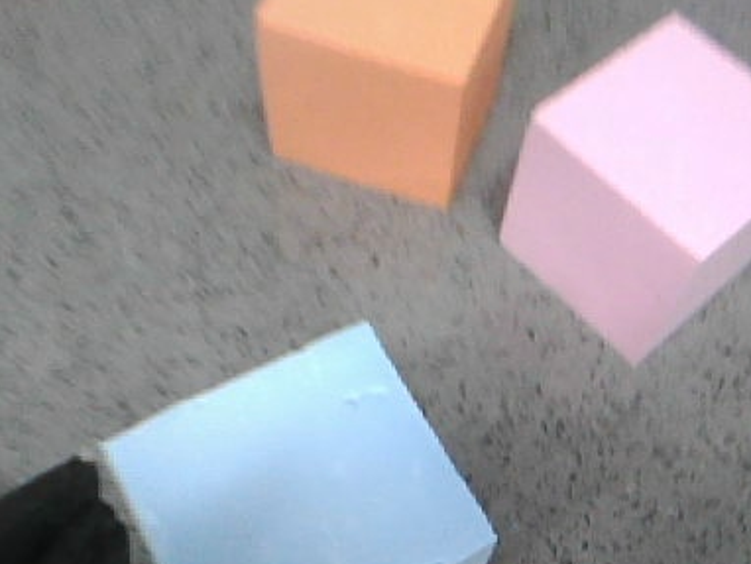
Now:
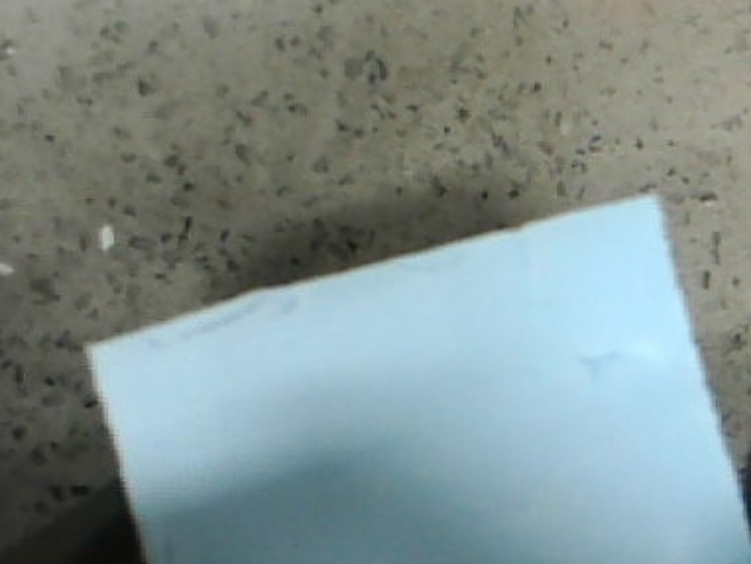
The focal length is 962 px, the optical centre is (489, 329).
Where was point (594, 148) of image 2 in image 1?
hidden
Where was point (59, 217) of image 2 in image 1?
[60, 449]
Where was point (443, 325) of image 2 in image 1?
[255, 397]
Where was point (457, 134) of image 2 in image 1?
hidden
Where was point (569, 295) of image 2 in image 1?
[317, 374]
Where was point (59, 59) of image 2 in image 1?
[54, 366]
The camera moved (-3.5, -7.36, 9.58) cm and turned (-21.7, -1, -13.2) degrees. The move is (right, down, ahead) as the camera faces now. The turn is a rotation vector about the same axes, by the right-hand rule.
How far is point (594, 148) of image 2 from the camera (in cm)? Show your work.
In image 1: hidden, so can't triangulate
Depth by eye ≈ 17.0 cm
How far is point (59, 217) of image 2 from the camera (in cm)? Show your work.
In image 1: (60, 449)
Lens distortion: small
Corrected for the turn = (60, 449) rotated by (21.7, 1, 13.2) degrees = (88, -23)
Parallax in y = -23 - 217 = -240 px
Pixels from centre = -23 - 329 = -352 px
Depth = (focal length · move down - pixels from centre · move ahead) / parallax = (962 · (-7.36) - (-352) · 9.58) / (-240) = (-7080.32 - (-3372.16)) / (-240) = -3708.16 / (-240) = 15.5 cm
